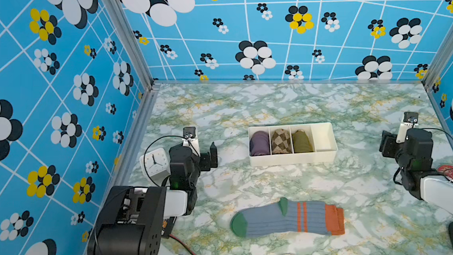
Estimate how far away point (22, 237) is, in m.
0.65
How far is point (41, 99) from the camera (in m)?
0.70
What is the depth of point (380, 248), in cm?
81.9
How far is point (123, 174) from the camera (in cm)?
98.7
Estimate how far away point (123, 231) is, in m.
0.46
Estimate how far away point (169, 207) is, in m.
0.60
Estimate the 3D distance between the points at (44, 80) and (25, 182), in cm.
24.0
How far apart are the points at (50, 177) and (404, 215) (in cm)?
97.6
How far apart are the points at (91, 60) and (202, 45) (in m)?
0.39
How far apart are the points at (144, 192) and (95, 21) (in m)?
0.65
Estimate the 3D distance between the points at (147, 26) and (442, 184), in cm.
102.7
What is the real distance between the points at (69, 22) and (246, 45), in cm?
57.4
